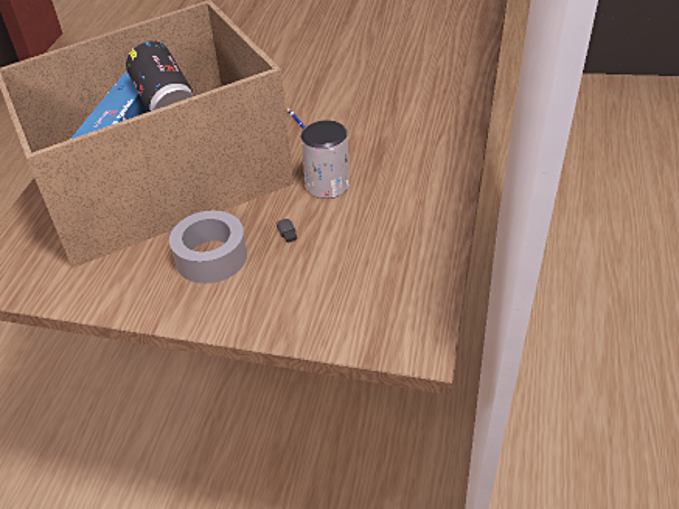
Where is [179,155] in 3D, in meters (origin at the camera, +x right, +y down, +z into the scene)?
(-0.248, -0.154, 1.120)

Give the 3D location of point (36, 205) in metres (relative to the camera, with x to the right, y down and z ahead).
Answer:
(-0.546, -0.091, 1.267)

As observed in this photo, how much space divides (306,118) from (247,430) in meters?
0.84

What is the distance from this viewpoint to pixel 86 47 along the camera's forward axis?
1.24 metres

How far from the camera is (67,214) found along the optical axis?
3.543 ft

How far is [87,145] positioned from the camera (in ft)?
3.37

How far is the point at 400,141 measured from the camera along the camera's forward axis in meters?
1.34

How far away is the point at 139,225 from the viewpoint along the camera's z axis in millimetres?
1160

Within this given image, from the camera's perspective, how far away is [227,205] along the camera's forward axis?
1.23 m

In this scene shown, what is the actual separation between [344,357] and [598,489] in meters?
0.99

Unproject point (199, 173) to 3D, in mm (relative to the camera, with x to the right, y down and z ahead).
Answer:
(-224, -131, 1158)

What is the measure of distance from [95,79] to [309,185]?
438mm

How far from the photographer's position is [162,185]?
113.6 centimetres

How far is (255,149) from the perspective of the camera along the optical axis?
1.19 metres

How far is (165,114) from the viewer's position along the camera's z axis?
3.490 ft

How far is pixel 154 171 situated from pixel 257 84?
20.5 centimetres
